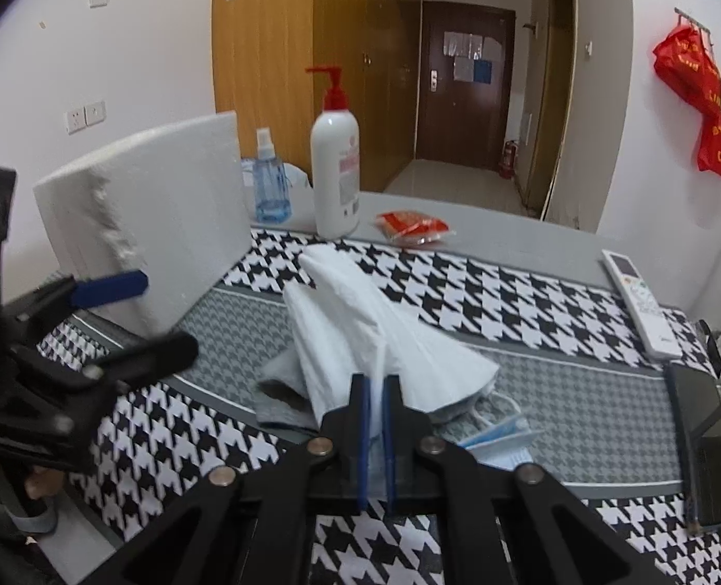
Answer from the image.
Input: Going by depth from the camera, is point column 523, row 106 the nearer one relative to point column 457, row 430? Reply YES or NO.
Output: NO
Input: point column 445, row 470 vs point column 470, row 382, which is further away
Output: point column 470, row 382
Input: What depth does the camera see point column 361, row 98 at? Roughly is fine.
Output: 1696 mm
